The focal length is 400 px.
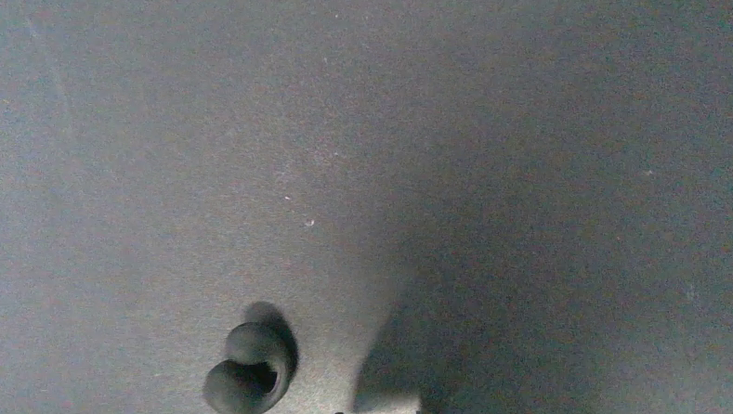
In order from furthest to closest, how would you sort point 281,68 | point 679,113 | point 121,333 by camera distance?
point 121,333
point 281,68
point 679,113

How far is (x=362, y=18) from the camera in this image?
0.355ft

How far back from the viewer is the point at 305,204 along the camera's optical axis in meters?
0.116

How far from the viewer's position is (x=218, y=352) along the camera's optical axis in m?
0.126

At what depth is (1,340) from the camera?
0.151m

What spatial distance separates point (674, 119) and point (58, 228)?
0.614ft

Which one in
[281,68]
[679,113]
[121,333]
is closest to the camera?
[679,113]

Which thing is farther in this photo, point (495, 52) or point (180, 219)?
point (180, 219)

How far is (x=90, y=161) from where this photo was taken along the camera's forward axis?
135mm

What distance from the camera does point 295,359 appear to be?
0.392 feet

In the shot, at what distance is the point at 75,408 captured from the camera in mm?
143

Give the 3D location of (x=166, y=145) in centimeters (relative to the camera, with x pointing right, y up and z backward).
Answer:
(-6.3, 1.9, -12.6)

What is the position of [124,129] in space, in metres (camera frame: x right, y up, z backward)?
(-0.079, 0.025, -0.130)

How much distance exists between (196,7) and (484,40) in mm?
85

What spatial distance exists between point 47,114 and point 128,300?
2.75 inches

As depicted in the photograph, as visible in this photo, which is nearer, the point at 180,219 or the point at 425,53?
the point at 425,53

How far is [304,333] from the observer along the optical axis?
0.388 ft

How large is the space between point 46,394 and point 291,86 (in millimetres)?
144

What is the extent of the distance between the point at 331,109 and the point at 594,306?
0.085 metres

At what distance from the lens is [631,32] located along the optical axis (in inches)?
3.64

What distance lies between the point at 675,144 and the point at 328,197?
0.086 metres

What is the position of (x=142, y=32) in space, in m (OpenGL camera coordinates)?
(-0.070, 0.055, -0.126)

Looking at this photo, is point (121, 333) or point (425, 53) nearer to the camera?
point (425, 53)
